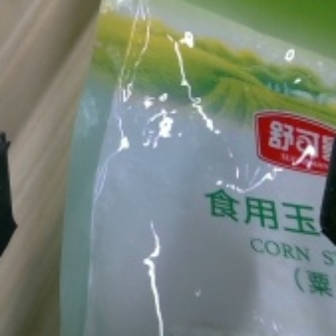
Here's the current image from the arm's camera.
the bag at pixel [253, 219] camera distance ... 4.6 in.
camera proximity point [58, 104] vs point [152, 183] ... Point [152, 183].
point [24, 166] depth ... 5.4 in.
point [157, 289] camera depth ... 4.7 in.
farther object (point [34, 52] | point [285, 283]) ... Point [34, 52].
